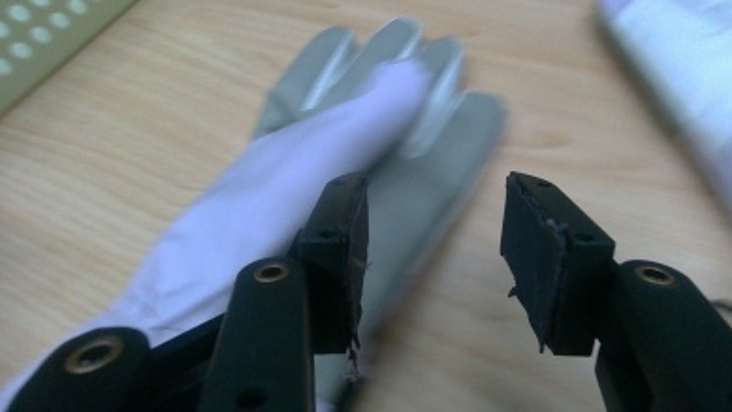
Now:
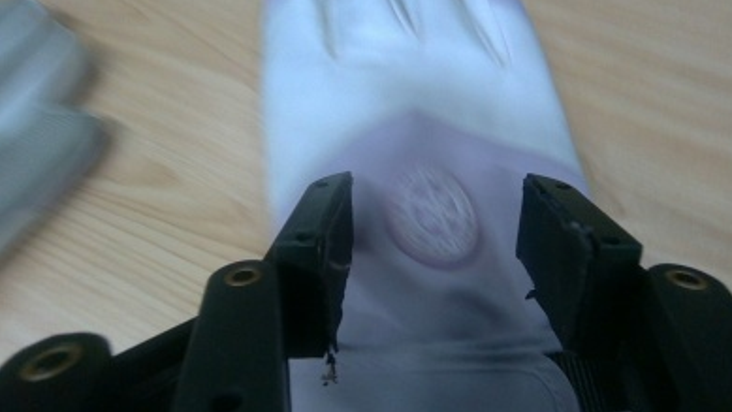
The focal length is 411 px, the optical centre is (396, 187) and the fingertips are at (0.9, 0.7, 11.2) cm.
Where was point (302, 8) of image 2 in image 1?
[658, 4]
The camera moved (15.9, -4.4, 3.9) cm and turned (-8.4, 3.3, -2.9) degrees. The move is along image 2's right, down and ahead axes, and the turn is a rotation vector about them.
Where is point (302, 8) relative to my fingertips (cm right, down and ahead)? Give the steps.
In image 1: (658, 4)
Lens distortion: small
Corrected for the turn = (658, 4) rotated by (8.4, -3.3, 2.9) degrees = (655, -51)
Disparity in x = 655 − 302 = 353 px
Pixels from centre = 655 − 396 = 259 px
Depth = (focal length × move right − pixels from centre × move ahead) / disparity = (411 × 15.9 − 259 × 3.9) / 353 = (6534.9 − 1010.1) / 353 = 5524.8 / 353 = 15.7 cm
Right of the camera = (x − centre x) × depth / focal length = (302 − 396) × 15.7 / 411 = -3.6 cm
Down from the camera = (y − centre y) × depth / focal length = (8 − 187) × 15.7 / 411 = -6.8 cm
Offset = (right, down, depth) − fingertips = (-3.6, -6.8, 15.7) − (0.9, 0.7, 11.2) = (-4.5, -7.5, 4.5) cm
Between the fingers? no
